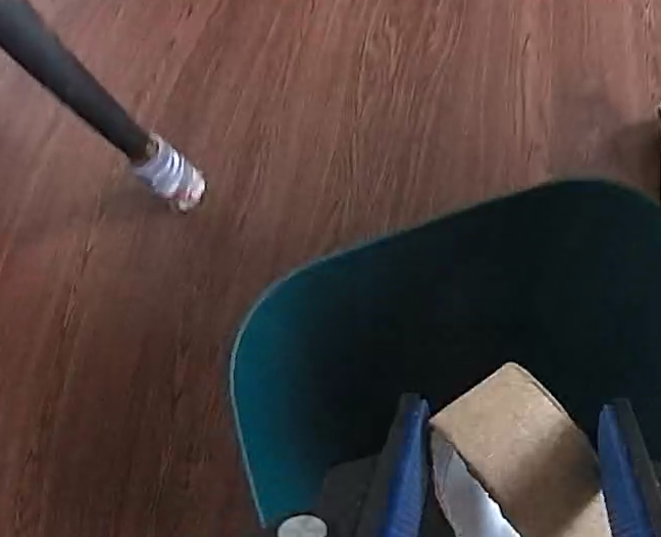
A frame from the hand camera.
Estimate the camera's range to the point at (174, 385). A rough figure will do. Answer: approx. 58 centimetres
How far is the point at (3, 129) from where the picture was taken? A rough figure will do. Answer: approx. 81 centimetres
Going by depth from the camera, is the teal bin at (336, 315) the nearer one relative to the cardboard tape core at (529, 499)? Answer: no
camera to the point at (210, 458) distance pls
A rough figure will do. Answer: approx. 54 centimetres
